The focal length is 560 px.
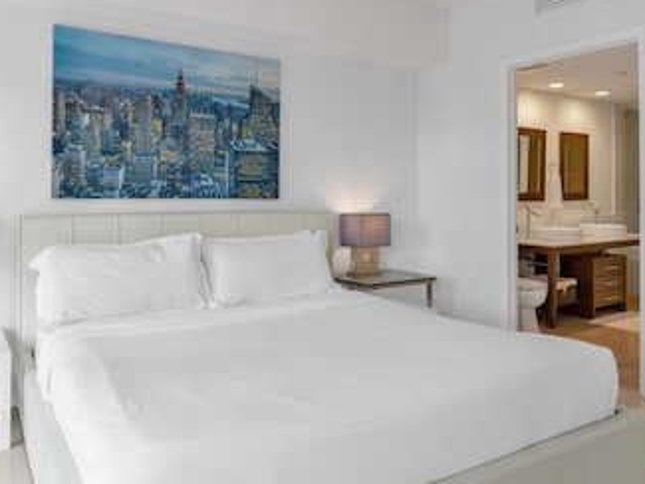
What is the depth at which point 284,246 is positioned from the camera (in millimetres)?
3463

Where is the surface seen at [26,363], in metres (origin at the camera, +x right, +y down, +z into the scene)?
(-1.44, 0.58, 2.68)

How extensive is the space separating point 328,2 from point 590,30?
66.9 inches

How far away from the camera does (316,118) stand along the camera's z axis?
164 inches

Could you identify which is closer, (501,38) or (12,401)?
(12,401)

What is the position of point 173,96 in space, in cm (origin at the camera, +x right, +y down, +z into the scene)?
(-97, -95, 348)

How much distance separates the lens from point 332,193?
4.31m

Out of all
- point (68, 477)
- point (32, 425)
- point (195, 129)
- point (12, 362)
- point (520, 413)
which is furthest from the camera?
point (195, 129)

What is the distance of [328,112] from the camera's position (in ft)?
13.9

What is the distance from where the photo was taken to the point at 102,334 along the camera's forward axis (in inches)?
99.4

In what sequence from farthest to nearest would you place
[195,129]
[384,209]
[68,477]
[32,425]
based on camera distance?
[384,209] → [195,129] → [32,425] → [68,477]

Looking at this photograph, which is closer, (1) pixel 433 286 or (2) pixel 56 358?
(2) pixel 56 358

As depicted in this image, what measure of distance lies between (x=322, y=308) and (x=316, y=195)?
134cm

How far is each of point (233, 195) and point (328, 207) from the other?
32.8 inches

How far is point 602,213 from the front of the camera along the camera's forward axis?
693cm

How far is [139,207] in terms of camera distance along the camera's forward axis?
3.45 metres

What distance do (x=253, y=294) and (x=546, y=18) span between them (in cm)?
272

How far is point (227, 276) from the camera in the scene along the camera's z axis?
3.17 metres

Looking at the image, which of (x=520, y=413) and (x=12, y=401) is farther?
(x=12, y=401)

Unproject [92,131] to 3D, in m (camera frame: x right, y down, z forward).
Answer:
(-1.39, -0.67, 3.22)

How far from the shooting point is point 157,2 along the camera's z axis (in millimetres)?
3011

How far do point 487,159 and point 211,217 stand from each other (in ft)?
6.97

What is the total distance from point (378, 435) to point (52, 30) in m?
2.85
